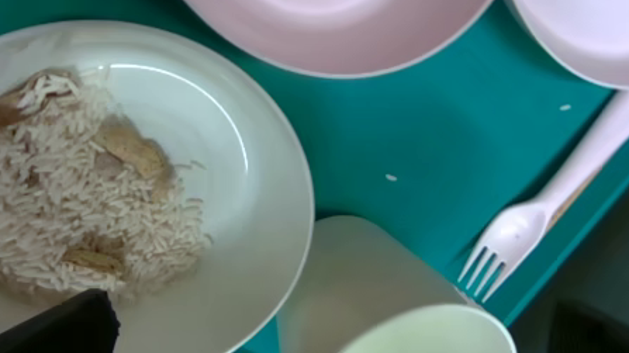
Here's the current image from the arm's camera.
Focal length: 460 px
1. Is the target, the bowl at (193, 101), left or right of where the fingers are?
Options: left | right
left
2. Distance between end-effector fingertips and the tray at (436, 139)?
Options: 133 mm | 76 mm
133 mm
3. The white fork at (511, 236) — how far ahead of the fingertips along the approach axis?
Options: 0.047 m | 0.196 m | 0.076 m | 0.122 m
0.122 m
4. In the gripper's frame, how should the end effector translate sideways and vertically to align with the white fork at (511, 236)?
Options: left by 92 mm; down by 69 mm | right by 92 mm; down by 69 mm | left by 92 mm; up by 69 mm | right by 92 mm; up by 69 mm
right by 92 mm; down by 69 mm
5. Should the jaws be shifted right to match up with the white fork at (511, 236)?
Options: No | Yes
Yes
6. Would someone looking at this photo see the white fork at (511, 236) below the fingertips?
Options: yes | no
no
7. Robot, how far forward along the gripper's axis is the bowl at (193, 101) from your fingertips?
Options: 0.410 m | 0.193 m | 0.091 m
0.091 m
